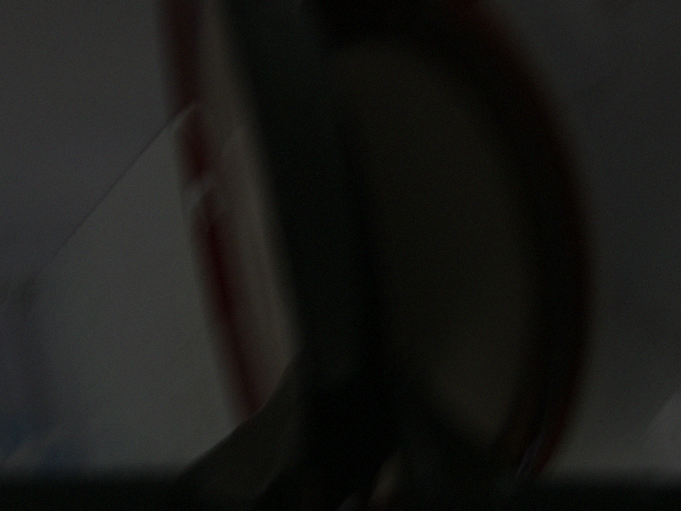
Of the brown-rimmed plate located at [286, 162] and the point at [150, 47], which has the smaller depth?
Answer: the brown-rimmed plate located at [286, 162]
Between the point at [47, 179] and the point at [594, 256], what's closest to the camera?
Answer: the point at [594, 256]
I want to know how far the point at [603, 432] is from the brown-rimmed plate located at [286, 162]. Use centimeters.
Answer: 13.0 centimeters
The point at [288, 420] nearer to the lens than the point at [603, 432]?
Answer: yes
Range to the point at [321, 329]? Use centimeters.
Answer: 10.8 centimeters
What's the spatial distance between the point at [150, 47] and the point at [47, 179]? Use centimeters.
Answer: 22.8 centimeters
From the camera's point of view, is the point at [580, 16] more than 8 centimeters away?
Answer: yes
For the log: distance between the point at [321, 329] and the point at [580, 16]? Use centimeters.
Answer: 12.5 centimeters
